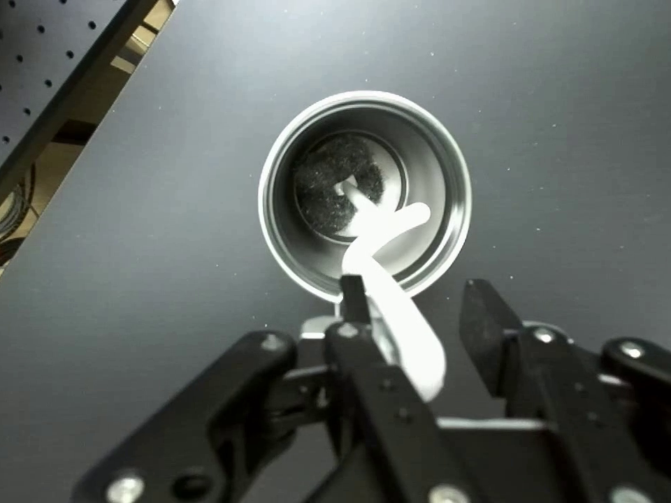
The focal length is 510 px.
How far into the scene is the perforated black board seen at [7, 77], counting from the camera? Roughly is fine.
Its depth is about 0.42 meters.
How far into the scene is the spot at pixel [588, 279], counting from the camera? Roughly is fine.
Its depth is about 0.44 meters.
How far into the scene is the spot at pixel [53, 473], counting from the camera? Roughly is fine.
Its depth is about 0.47 meters.
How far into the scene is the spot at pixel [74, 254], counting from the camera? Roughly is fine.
Its depth is about 0.44 meters.
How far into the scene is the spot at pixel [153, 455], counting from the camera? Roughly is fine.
Its depth is about 0.08 meters.
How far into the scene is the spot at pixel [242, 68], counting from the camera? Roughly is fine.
Its depth is about 0.42 meters.
